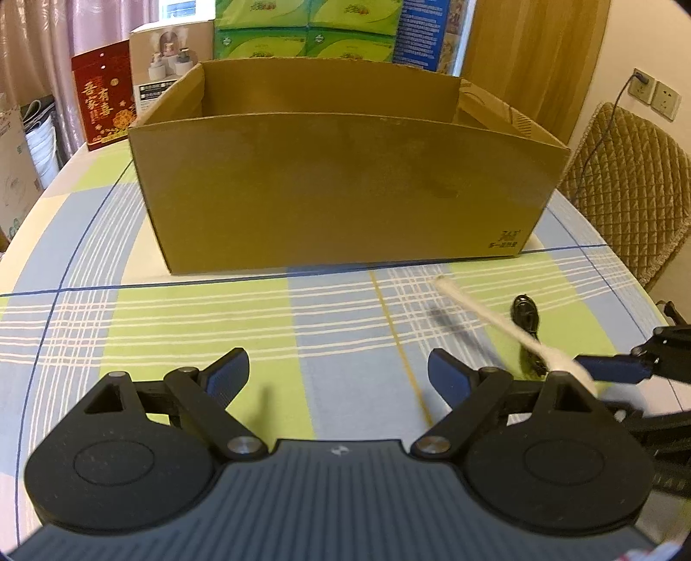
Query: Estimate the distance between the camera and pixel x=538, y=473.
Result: approx. 1.7 inches
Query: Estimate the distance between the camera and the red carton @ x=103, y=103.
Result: approx. 12.9 inches
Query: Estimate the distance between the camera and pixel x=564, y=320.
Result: approx. 9.6 inches
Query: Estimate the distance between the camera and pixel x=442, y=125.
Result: approx. 7.0 inches
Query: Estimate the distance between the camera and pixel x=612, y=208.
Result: approx. 24.1 inches
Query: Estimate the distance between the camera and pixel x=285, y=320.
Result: approx. 8.7 inches
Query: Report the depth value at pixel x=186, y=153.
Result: approx. 6.4 inches
